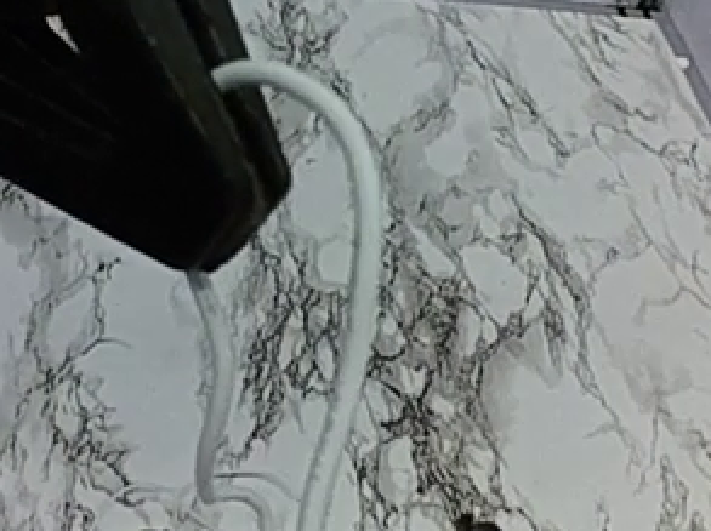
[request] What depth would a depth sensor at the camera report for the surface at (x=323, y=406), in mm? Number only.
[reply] 461
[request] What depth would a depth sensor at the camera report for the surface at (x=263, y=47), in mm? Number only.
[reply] 593
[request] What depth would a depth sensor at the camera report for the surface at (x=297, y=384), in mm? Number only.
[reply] 464
